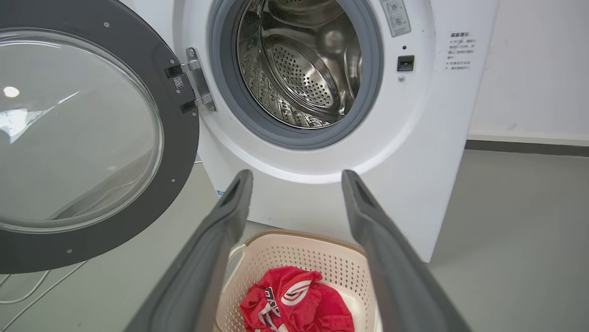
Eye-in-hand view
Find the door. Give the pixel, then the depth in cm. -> (180, 138), 48.9 centimeters
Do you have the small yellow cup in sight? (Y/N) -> N.
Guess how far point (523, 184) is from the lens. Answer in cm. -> 70.0
